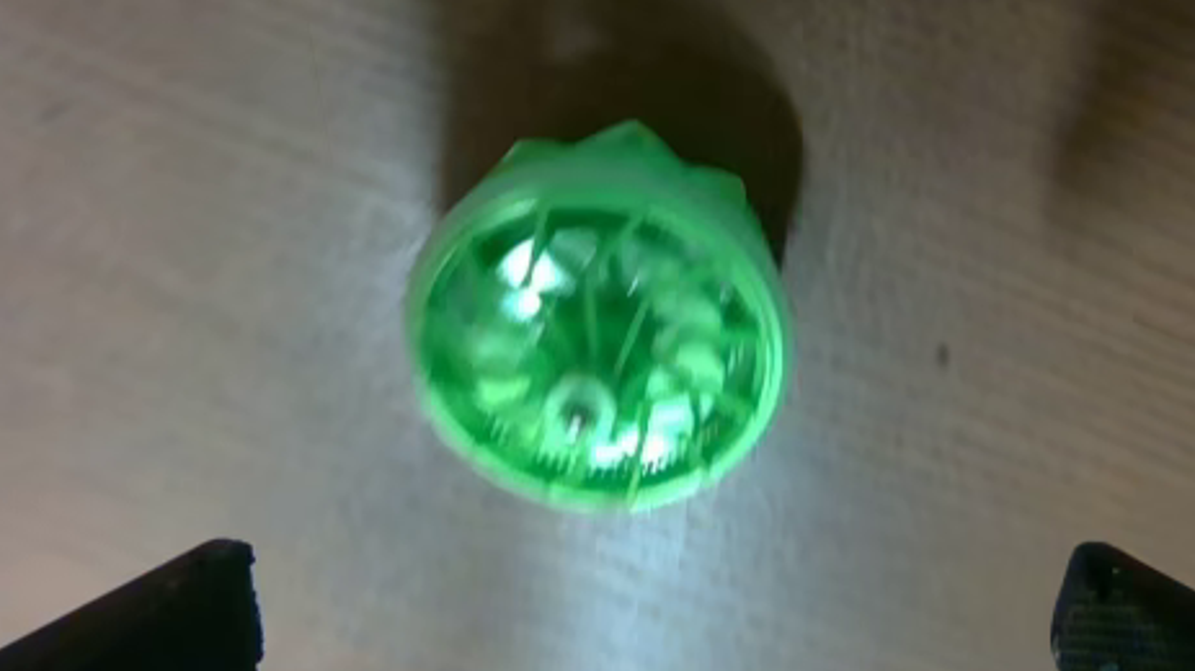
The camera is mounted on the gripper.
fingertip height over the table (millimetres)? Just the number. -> 49
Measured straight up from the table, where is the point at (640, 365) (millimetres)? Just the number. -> 26
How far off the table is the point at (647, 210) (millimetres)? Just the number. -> 25
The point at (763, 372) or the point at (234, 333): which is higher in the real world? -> point at (763, 372)
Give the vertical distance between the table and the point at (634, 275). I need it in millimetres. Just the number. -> 25
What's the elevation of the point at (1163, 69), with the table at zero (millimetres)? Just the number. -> 0
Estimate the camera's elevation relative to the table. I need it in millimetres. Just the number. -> 118
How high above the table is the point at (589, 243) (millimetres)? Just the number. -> 25
